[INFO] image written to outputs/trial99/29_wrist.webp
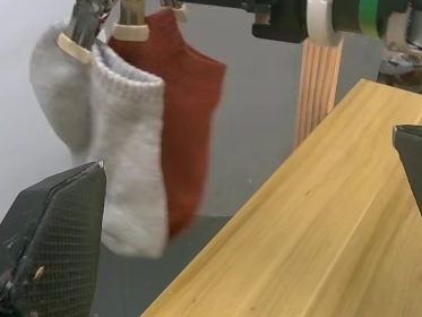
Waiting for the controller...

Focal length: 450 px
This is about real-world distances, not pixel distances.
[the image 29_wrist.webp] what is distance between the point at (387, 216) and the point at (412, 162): approximately 32.6 cm
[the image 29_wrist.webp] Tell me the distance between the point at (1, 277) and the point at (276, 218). approximately 35.1 cm
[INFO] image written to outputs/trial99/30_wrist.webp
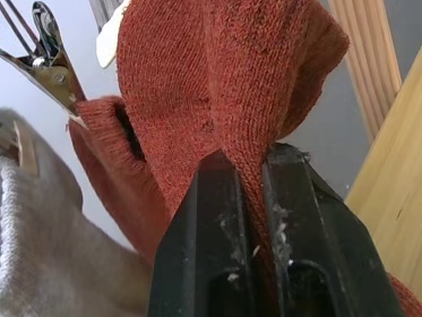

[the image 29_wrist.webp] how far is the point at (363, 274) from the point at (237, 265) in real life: approximately 10.0 cm
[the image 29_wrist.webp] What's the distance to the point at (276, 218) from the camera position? approximately 40.2 cm
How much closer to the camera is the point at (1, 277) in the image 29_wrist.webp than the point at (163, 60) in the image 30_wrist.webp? 5.1 cm
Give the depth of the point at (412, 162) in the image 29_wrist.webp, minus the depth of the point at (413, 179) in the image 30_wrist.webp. -22.2 cm
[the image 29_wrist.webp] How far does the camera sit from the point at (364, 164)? approximately 45.6 cm
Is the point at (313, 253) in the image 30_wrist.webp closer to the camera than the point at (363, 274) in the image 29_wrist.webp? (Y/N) Y
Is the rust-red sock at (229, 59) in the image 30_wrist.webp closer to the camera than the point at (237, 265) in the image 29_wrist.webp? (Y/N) Y
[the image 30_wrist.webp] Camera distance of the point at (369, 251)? approximately 6.8 cm
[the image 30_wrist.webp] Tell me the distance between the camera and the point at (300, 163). approximately 8.4 cm
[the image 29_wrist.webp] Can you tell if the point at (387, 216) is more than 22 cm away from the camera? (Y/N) Y
